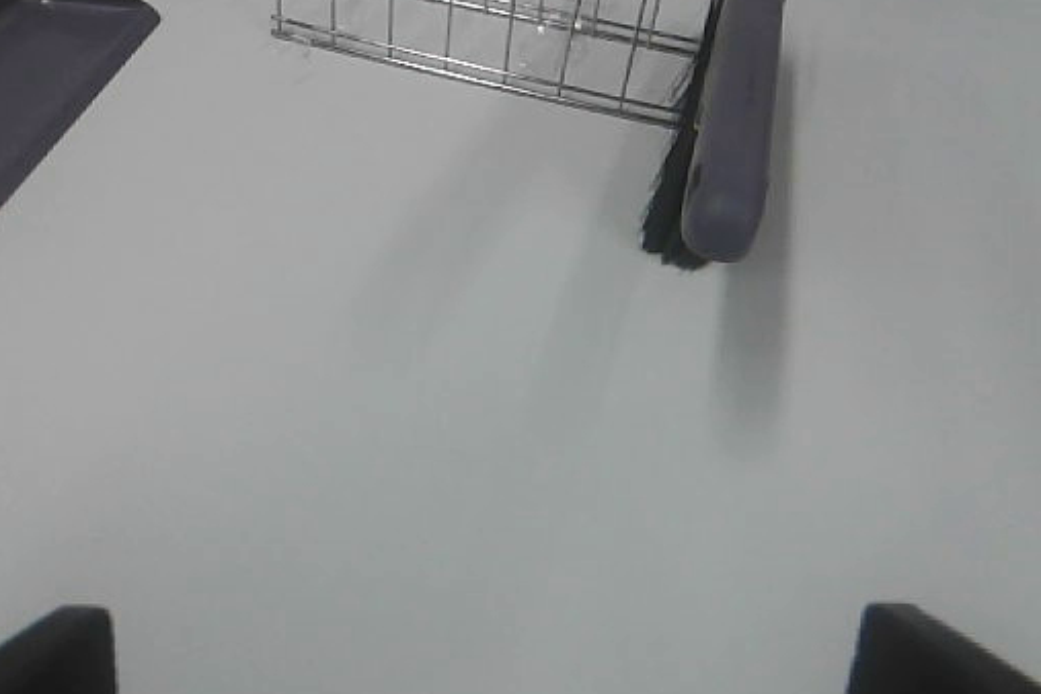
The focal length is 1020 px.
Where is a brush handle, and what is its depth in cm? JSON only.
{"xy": [736, 118], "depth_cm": 38.5}
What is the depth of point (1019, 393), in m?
0.496
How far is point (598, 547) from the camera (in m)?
0.422
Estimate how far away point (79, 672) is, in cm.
10.7
